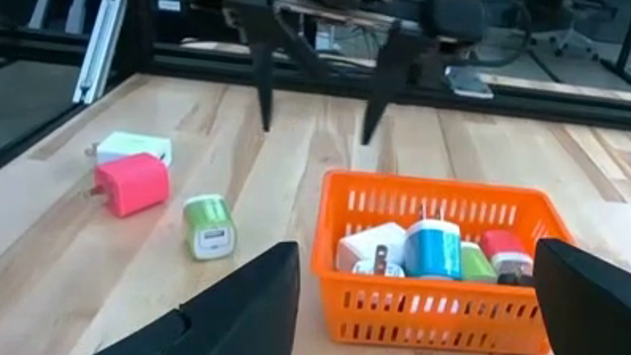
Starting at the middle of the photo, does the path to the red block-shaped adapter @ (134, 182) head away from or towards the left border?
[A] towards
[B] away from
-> A
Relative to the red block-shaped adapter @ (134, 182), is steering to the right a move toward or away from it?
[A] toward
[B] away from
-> B
